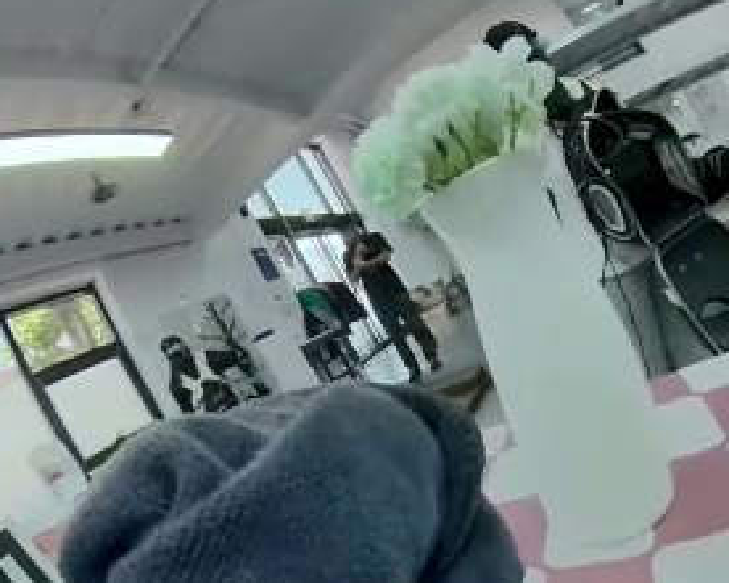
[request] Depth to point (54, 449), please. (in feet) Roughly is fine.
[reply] roughly 7 ft
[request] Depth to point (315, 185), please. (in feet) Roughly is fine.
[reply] roughly 22 ft
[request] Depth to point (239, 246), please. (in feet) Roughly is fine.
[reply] roughly 16 ft
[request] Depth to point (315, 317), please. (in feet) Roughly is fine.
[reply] roughly 17 ft
